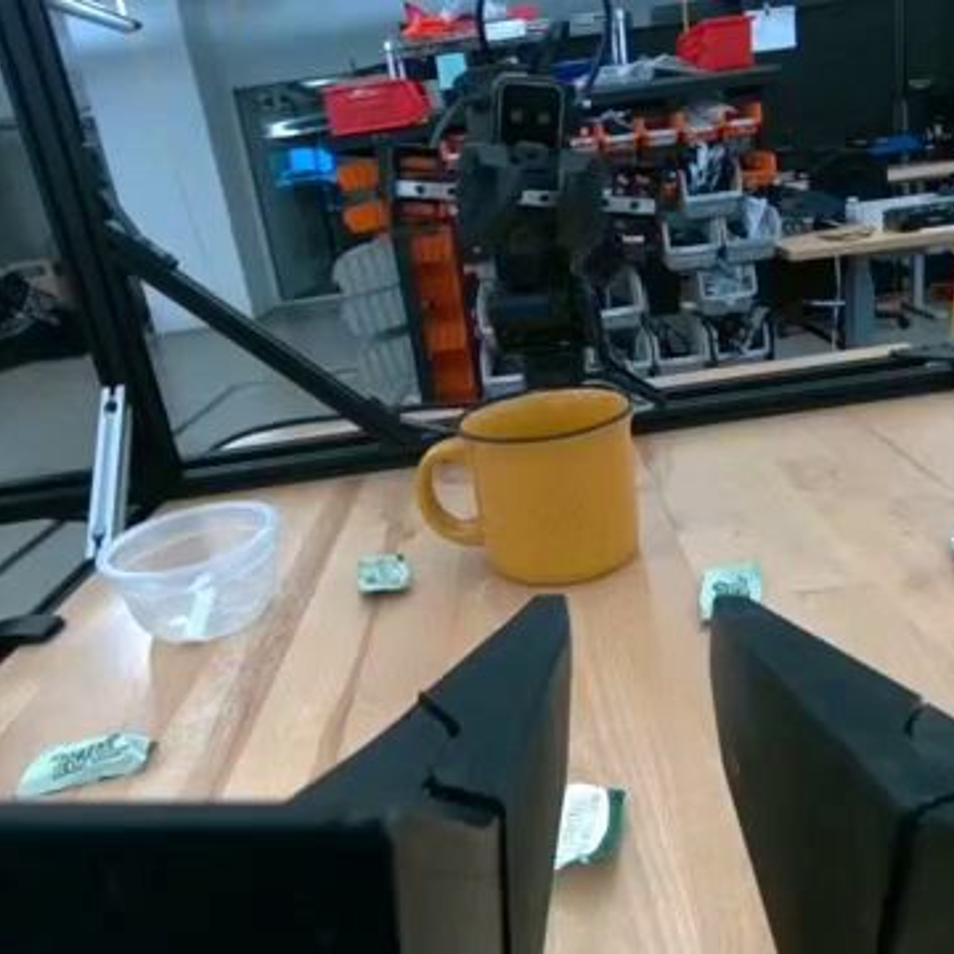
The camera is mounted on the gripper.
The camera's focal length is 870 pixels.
the amber mug depth estimate: 48 centimeters
depth reading for the packet: 32 centimeters
the amber mug side relative to gripper (left/right): Left
